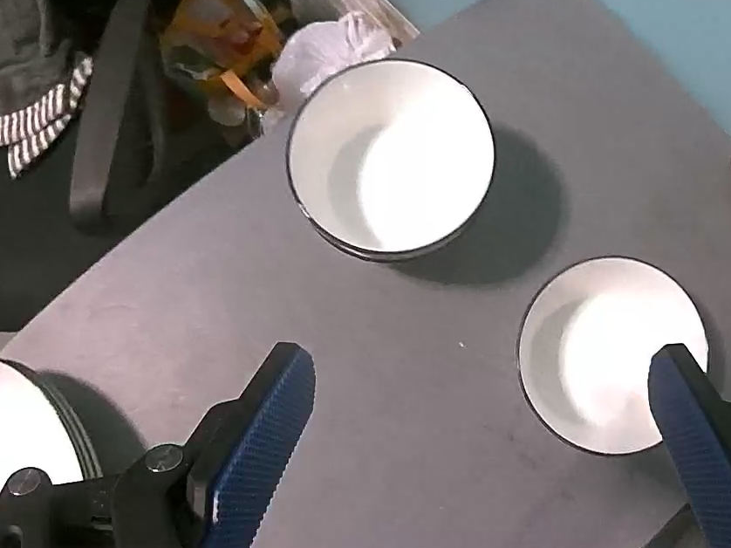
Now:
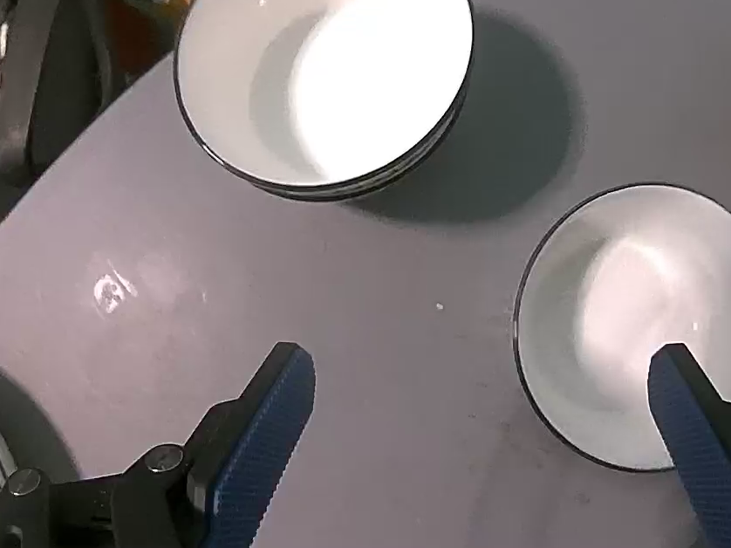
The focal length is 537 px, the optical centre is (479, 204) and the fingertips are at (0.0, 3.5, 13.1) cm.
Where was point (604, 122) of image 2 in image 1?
[585, 210]
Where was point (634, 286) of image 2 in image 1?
[607, 335]
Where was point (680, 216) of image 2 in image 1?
[641, 284]
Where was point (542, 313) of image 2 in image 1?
[537, 350]
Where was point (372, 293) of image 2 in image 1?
[411, 333]
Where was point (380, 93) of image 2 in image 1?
[422, 187]
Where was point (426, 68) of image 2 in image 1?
[458, 174]
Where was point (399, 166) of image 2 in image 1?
[440, 243]
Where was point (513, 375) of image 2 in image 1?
[518, 396]
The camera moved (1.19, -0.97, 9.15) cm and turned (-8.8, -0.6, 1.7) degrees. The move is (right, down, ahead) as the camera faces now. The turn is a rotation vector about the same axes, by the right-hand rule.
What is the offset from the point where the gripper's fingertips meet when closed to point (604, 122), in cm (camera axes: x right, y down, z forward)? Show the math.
Match in image 1: (585, 210)
Lens distortion: too large to triangulate
Depth ≈ 25.9 cm
Right of the camera ≈ 6.2 cm
Down from the camera ≈ -4.1 cm
Offset = (right, down, depth) − fingertips = (6.2, -4.1, 25.9) − (0.0, 3.5, 13.1) = (6.2, -7.6, 12.8) cm
Would the fingertips close on that exact spot? no
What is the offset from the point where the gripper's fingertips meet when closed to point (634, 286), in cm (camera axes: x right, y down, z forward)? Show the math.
Match in image 1: (607, 335)
Lens distortion: small
Without the rotation = (607, 335) rotated by (8.8, 0.6, -1.7) degrees = (612, 247)
Shift in y = 247 − 286 = -39 px
Pixels from centre = 247 − 204 = 43 px
Depth = (focal length × move down − pixels from centre × move ahead) ÷ shift = (537 × (-0.97) − 43 × 9.15) ÷ (-39) = (-520.89 − 393.45) ÷ (-39) = -914.34 ÷ (-39) = 23.4 cm
Right of the camera ≈ 7.0 cm
Down from the camera ≈ 3.7 cm
Offset = (right, down, depth) − fingertips = (7.0, 3.7, 23.4) − (0.0, 3.5, 13.1) = (7.0, 0.2, 10.3) cm
Would the fingertips close on that exact spot? no
